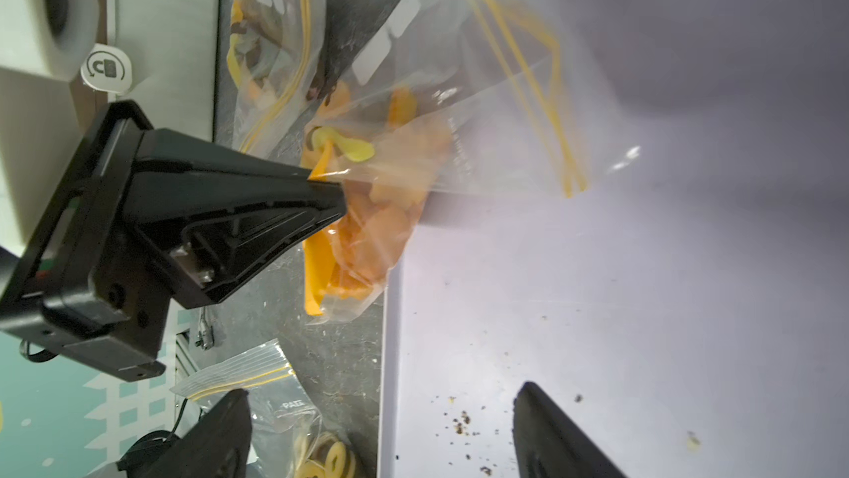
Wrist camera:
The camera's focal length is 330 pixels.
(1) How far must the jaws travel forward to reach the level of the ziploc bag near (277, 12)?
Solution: The ziploc bag near (277, 12) is 22.8 centimetres ahead.
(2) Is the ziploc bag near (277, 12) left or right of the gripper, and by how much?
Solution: 7.7 centimetres to the left, approximately.
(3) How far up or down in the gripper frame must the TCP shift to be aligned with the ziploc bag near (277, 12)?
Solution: I'd say 10.9 centimetres up.
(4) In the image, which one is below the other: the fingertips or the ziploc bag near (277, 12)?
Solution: The fingertips appear below the ziploc bag near (277, 12) in the image.
